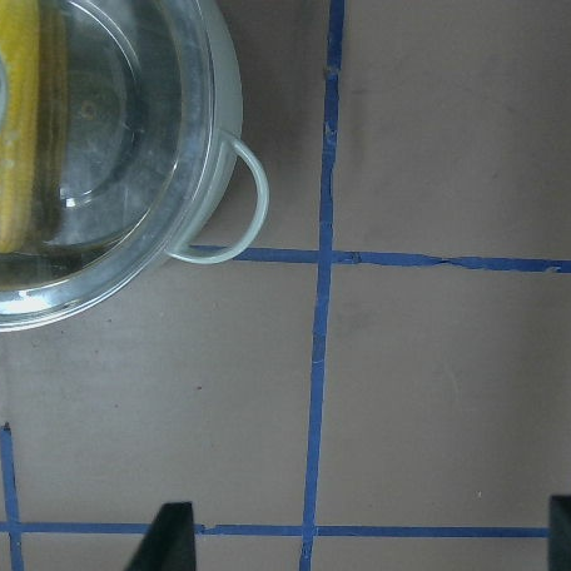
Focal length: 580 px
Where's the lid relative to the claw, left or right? Left
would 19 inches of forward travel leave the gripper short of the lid No
